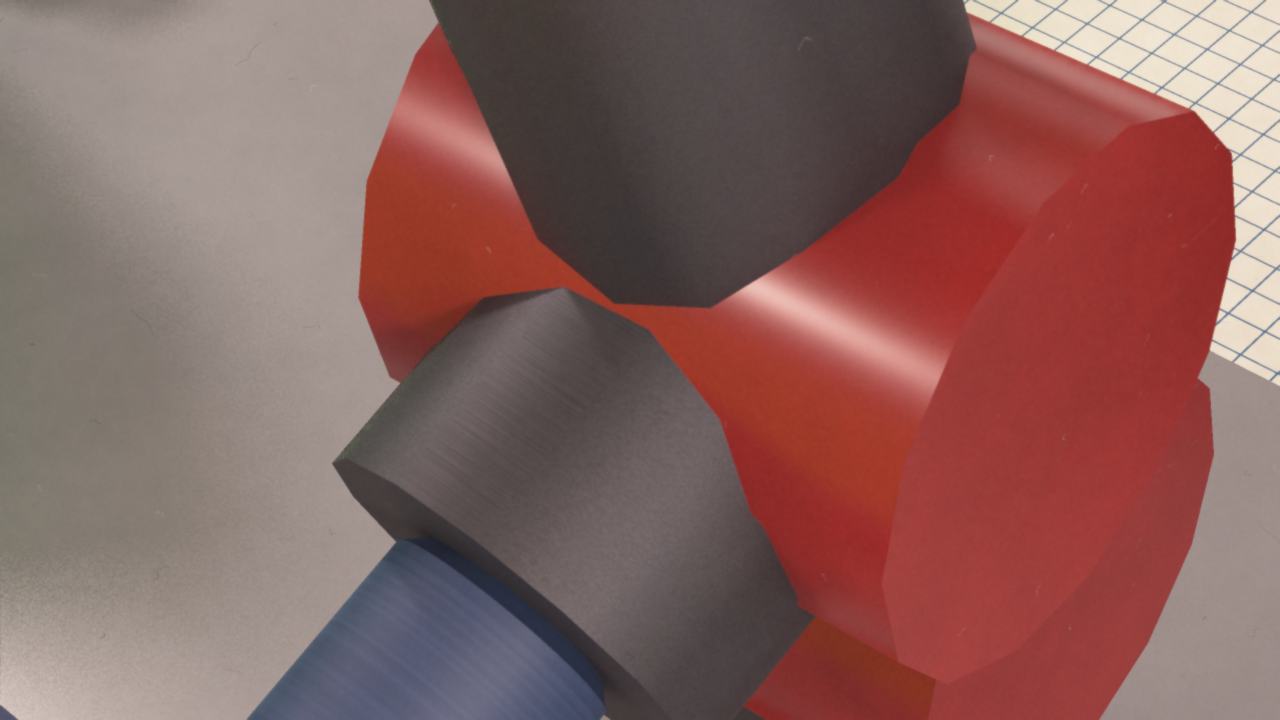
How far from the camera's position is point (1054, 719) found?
0.595 metres

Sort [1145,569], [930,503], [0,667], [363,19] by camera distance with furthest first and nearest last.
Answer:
[363,19] → [0,667] → [1145,569] → [930,503]

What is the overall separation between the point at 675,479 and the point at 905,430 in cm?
3.7

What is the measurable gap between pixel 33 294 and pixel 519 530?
0.449 meters

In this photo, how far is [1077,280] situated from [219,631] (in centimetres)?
36.9

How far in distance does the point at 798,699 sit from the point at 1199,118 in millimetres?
145

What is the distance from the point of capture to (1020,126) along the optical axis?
455 millimetres

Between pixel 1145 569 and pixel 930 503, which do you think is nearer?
pixel 930 503

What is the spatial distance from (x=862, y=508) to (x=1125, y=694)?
1.062 ft

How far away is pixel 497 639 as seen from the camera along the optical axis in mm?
468

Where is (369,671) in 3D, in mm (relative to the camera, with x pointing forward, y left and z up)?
(468, 39, -45)

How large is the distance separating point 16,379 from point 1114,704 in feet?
0.994

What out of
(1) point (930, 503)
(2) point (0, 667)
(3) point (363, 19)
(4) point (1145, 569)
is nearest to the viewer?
(1) point (930, 503)

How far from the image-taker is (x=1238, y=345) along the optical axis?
6.950 feet

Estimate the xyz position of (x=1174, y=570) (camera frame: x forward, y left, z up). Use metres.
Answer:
(0.613, -0.102, -0.040)

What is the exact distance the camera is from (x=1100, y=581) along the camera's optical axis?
584 mm

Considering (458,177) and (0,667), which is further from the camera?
(0,667)

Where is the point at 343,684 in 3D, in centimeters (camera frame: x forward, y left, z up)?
(46.8, 4.3, -4.7)

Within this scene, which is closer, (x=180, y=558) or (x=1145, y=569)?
(x=1145, y=569)

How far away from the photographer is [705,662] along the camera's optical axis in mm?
467

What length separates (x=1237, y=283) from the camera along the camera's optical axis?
2.163 m

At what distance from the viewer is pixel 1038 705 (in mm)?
585

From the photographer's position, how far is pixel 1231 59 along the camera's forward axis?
7.681 feet
